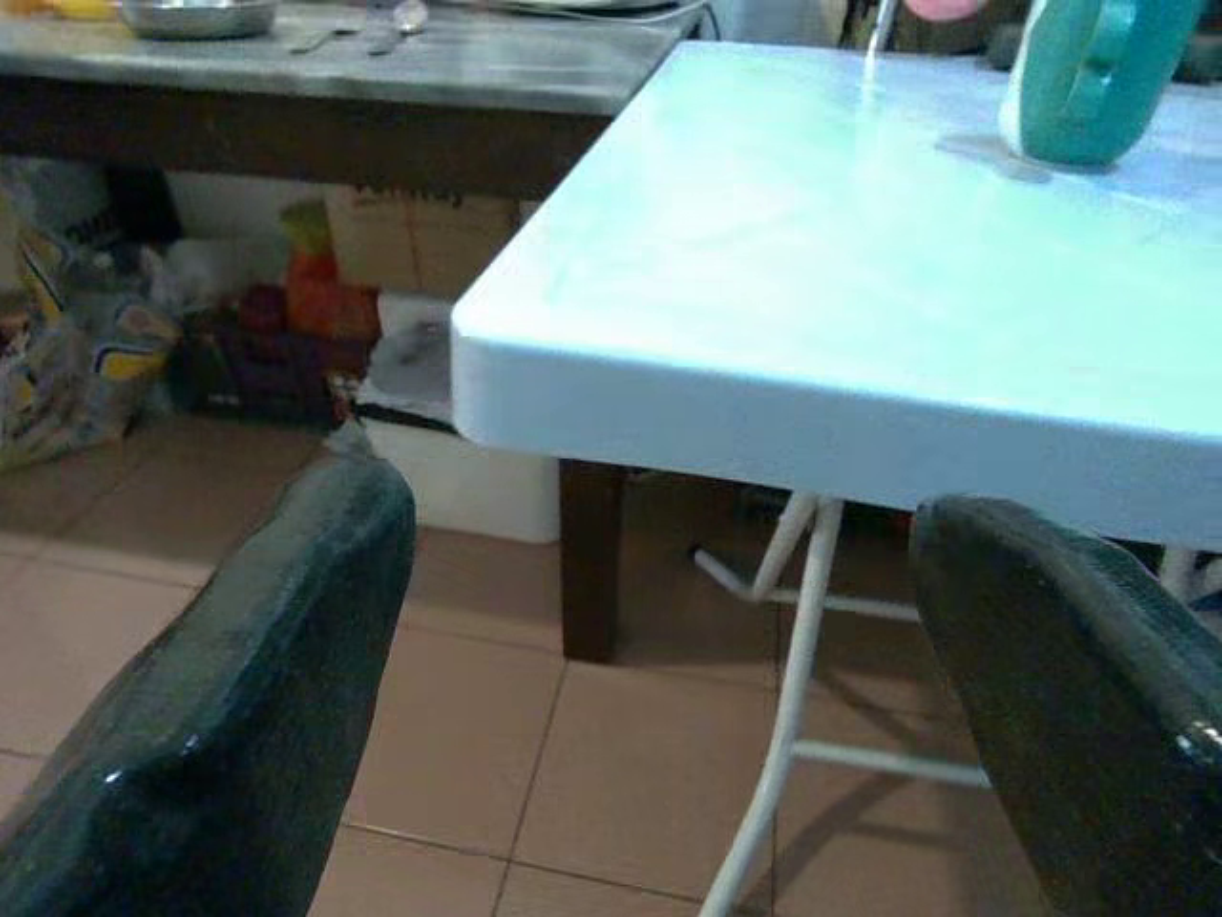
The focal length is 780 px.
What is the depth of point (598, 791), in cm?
90.2
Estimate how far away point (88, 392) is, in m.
1.335
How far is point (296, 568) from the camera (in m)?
0.071
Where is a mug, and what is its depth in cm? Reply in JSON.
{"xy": [1087, 77], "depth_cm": 40.6}
